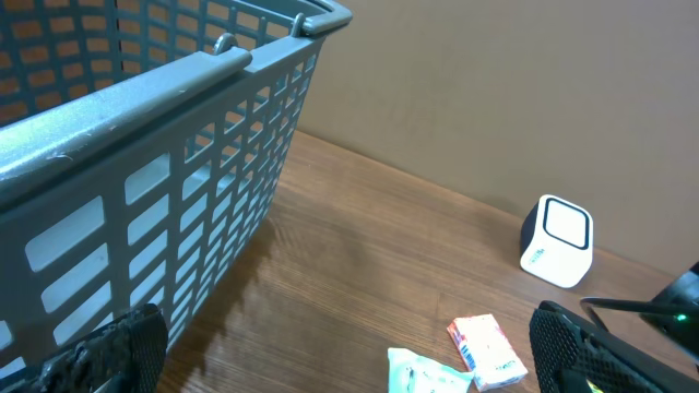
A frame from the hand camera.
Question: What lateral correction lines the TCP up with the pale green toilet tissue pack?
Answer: right: 64mm

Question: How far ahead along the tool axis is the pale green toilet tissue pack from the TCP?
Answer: around 151mm

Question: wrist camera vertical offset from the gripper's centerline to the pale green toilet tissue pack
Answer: down: 223mm

